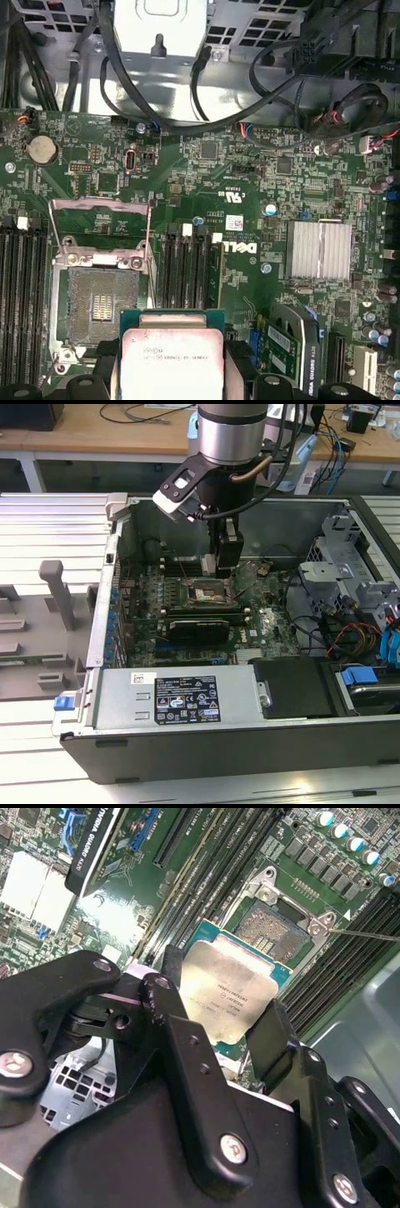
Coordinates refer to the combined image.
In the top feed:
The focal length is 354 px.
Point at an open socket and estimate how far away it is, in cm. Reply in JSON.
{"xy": [96, 303], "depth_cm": 26.3}
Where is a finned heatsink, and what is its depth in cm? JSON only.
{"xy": [320, 248], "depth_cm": 26.2}
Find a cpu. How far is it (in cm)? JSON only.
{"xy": [171, 374], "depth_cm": 14.3}
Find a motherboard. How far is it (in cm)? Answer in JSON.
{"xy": [243, 179], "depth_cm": 27.1}
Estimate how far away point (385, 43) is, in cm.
19.8
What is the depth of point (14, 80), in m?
0.28
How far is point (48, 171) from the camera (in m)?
0.27
